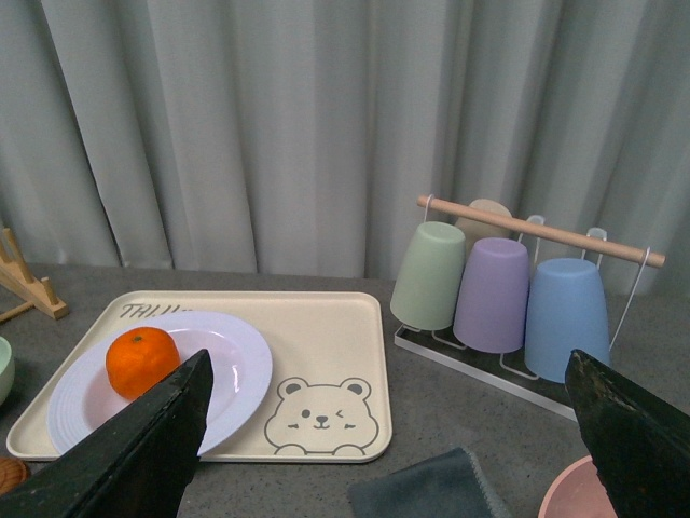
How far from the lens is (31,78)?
0.56m

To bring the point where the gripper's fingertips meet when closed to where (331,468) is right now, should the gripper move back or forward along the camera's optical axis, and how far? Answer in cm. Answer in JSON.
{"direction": "forward", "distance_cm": 29.6}

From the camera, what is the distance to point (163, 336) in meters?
0.46

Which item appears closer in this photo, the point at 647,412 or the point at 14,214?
the point at 647,412

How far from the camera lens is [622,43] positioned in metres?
0.50

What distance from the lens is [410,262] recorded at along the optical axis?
0.47 m

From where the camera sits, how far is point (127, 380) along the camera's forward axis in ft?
1.40

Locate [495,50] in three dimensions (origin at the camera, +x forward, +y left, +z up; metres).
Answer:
(0.538, -0.189, 0.270)

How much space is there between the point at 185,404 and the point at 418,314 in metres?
0.41

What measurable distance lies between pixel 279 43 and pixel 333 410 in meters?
0.43

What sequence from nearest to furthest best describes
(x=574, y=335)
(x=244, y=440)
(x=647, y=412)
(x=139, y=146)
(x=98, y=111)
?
(x=647, y=412), (x=574, y=335), (x=244, y=440), (x=98, y=111), (x=139, y=146)

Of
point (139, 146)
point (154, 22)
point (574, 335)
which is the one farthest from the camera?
point (139, 146)

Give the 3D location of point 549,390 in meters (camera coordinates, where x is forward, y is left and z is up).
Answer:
(0.468, -0.223, -0.138)

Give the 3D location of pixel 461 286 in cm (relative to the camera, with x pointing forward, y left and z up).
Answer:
(45.6, -12.4, -2.4)

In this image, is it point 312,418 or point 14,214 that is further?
point 14,214

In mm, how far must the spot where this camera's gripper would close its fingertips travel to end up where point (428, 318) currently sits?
386

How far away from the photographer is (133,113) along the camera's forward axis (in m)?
0.58

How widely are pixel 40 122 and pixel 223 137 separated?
0.26 meters

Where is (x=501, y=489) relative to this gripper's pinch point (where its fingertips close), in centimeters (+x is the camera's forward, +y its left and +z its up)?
(27.6, -13.0, -17.7)

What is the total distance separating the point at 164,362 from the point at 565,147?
57.3 centimetres

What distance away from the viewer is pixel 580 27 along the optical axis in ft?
1.71

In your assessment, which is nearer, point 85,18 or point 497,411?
point 497,411

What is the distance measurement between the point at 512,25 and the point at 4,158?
72.7 centimetres

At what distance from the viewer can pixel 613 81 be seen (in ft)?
1.72

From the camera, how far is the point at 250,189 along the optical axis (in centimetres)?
63.8

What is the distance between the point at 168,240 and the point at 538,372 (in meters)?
0.57

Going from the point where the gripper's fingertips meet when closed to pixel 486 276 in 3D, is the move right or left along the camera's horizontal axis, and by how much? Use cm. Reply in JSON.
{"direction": "right", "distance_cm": 13.2}
